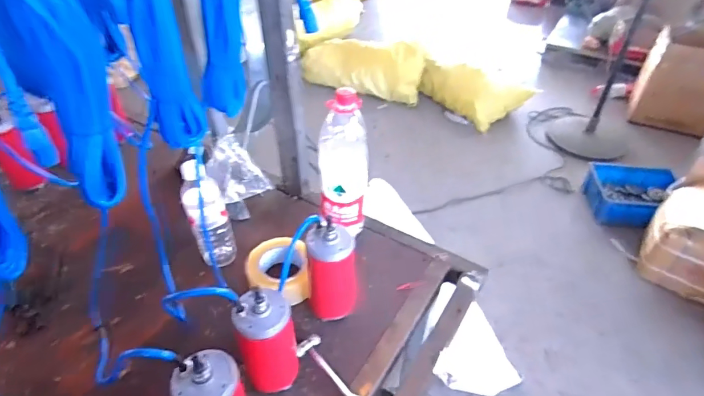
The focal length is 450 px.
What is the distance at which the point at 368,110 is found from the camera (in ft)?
9.314

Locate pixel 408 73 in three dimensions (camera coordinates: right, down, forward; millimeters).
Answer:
(339, -744, 2655)

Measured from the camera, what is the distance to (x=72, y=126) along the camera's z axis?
471 millimetres

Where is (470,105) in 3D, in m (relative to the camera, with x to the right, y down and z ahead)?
(0.641, -0.496, 2.397)

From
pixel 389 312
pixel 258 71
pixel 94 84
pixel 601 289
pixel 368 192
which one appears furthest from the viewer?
pixel 601 289

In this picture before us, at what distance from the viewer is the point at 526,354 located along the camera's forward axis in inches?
62.55

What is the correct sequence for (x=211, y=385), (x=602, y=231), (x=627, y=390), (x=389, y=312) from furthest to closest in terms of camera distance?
(x=602, y=231) → (x=627, y=390) → (x=389, y=312) → (x=211, y=385)

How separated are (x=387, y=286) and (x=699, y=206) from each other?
4.749 ft

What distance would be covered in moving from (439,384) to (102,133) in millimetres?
1300

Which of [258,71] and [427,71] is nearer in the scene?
[258,71]

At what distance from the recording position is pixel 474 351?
1492mm

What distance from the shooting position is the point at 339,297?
751 mm

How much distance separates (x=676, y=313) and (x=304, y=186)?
4.837ft

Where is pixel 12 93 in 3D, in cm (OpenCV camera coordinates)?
(-25.8, -7.9, 33.8)

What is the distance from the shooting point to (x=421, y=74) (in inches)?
105.38

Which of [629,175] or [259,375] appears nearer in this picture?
[259,375]

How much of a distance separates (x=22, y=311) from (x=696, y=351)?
1.919m

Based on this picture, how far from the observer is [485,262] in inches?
78.68

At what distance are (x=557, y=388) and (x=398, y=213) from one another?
81.7cm

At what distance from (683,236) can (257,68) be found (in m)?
1.634

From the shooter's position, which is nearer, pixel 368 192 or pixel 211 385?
pixel 211 385

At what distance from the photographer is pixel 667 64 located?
2.354 meters

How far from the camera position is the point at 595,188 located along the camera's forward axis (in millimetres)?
2020
